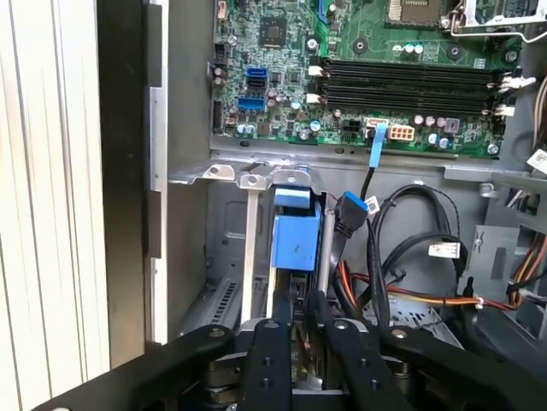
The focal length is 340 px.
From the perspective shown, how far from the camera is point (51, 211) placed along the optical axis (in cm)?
34.9

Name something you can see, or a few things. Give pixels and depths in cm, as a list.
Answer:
- disk [297, 244]: 16.5 cm
- green motherboard [367, 69]: 27.4 cm
- blue connector [352, 206]: 25.1 cm

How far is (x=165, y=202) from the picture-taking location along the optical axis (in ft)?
0.513

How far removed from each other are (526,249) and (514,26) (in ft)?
0.595

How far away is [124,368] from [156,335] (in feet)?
0.278

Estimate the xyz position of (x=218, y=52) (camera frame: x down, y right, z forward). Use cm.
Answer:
(-13.1, -4.7, 28.2)

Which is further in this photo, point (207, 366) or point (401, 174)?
point (401, 174)

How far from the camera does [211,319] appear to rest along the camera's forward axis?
25.6 centimetres

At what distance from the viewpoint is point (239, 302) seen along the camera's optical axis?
284 millimetres

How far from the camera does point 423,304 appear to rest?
0.323m

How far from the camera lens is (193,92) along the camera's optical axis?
0.792 ft

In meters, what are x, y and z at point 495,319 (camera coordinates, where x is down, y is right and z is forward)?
(0.087, 0.173, 0.262)

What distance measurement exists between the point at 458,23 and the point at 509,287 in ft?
0.696

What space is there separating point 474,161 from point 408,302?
0.143 metres

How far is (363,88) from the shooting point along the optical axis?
0.277 meters

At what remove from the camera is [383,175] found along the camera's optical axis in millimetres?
309

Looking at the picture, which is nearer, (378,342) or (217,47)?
(378,342)

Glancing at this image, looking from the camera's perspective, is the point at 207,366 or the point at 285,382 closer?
the point at 285,382
